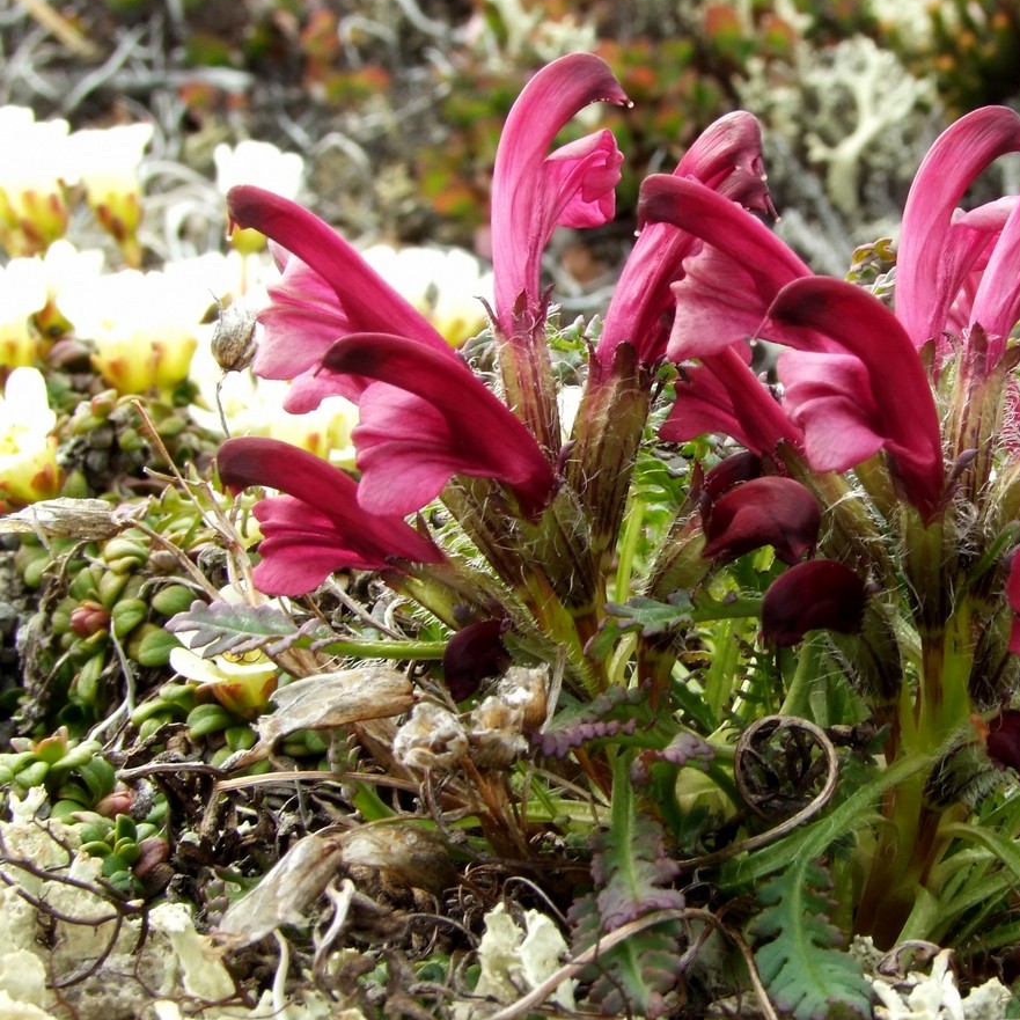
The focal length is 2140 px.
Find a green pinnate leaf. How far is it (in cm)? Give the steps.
Location: (806, 947)
Endpoints: (783, 871), (826, 1017)
Apparent size = √((826 − 783)² + (1017 − 871)²) = 152 px
Physical size ≈ 1.1 cm
Distance = focal length × physical size / apparent size = 2140 × 1.1 / 152 = 15.5 cm
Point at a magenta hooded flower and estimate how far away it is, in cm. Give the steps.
Location: (548, 177)
Endpoints: (503, 330), (584, 54)
Apparent size = √((584 − 503)² + (330 − 54)²) = 288 px
Physical size ≈ 2.3 cm
Distance = focal length × physical size / apparent size = 2140 × 2.3 / 288 = 17.1 cm
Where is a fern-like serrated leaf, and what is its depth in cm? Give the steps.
Location: (624, 903)
Endpoints: (626, 789), (632, 1011)
Apparent size = √((632 − 626)² + (1011 − 789)²) = 222 px
Physical size ≈ 1.6 cm
Distance = focal length × physical size / apparent size = 2140 × 1.6 / 222 = 15.4 cm
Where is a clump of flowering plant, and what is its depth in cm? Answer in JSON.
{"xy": [811, 508], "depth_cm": 16.1}
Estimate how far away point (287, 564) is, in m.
0.166
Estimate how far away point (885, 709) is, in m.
0.172
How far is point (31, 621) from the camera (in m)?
0.220
